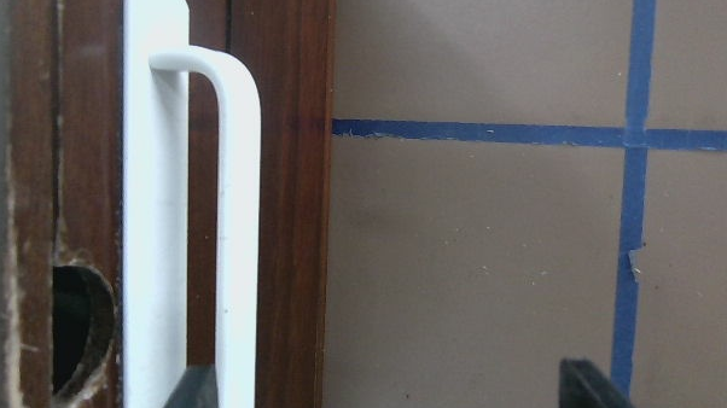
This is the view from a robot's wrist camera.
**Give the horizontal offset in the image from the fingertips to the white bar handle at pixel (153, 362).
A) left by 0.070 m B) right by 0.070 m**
A)

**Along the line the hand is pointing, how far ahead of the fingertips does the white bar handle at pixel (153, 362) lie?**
0.009 m

